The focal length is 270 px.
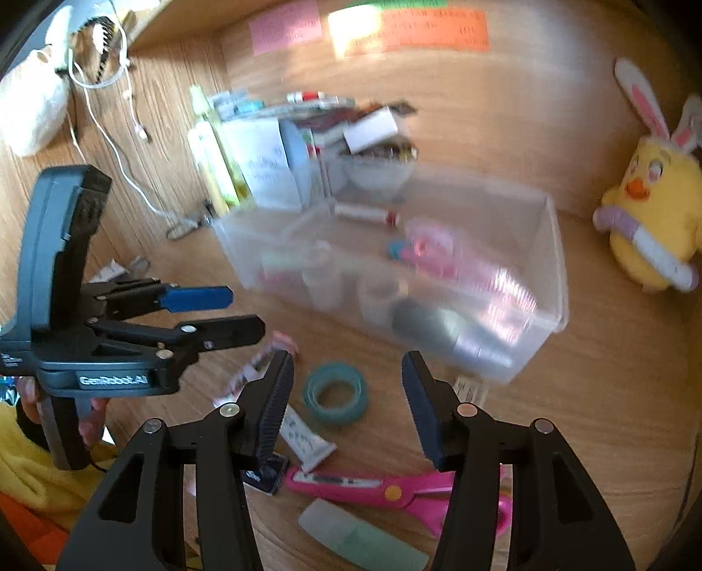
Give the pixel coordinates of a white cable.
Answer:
[105,134]

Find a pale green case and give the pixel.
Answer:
[364, 540]

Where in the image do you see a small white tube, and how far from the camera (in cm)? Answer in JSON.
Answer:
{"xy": [303, 439], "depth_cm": 14.0}

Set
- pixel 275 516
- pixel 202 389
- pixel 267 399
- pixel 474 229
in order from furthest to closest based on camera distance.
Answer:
pixel 474 229 → pixel 202 389 → pixel 275 516 → pixel 267 399

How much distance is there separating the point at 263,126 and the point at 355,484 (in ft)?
1.15

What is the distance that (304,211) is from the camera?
0.30 meters

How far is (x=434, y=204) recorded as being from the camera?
10.12 inches

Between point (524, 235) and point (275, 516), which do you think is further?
point (524, 235)

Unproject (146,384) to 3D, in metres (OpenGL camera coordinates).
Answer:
(-0.084, -0.039, -0.087)

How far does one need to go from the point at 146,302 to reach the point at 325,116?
0.29 m

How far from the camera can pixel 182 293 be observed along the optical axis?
0.17 meters

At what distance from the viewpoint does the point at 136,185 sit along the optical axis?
1.031 ft

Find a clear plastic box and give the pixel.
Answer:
(549,272)

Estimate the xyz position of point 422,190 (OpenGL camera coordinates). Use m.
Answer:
(0.077, 0.103, -0.254)

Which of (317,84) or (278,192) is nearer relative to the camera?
(278,192)

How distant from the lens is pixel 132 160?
0.29 meters

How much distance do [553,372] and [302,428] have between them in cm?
17.8

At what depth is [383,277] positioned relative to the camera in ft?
0.48

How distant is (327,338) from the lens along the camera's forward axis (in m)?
0.20

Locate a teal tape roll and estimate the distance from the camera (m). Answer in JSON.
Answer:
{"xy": [336, 393], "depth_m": 0.170}

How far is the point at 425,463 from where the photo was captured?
12.8cm

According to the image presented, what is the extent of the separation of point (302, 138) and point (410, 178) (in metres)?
0.15
